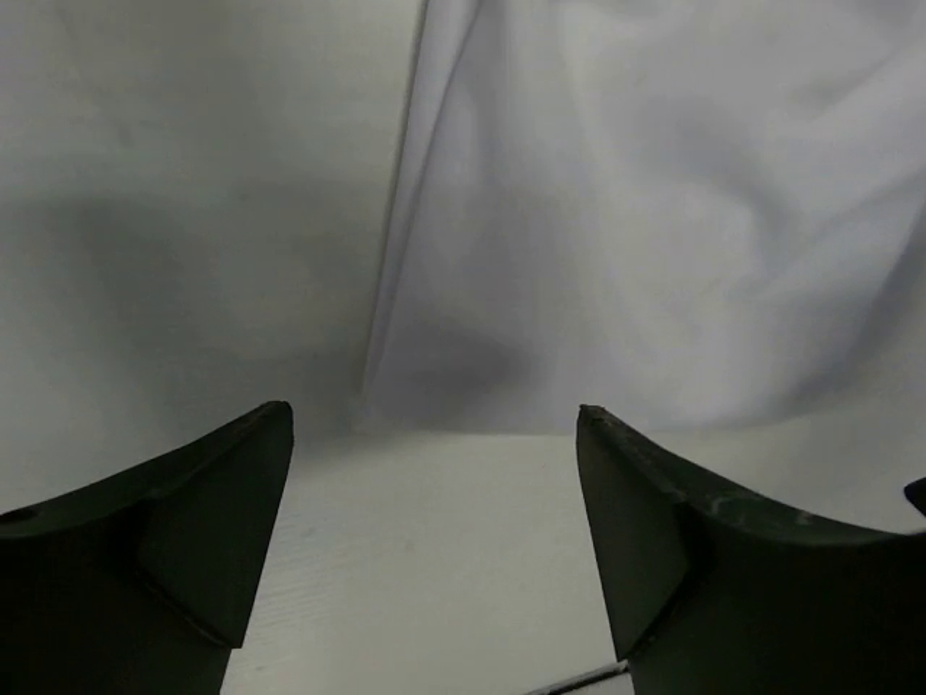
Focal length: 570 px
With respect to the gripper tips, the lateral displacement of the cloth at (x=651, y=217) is 7.1 centimetres right.
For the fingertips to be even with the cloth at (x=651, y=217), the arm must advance 7.2 centimetres.
